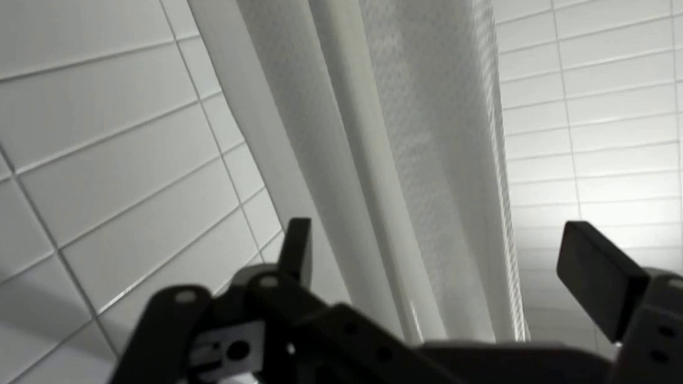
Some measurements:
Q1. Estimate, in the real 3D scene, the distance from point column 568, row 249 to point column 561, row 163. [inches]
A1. 48.6

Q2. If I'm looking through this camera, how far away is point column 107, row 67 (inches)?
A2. 18.3

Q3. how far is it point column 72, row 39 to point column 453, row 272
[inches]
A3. 16.3

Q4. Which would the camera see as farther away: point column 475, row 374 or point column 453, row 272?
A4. point column 453, row 272

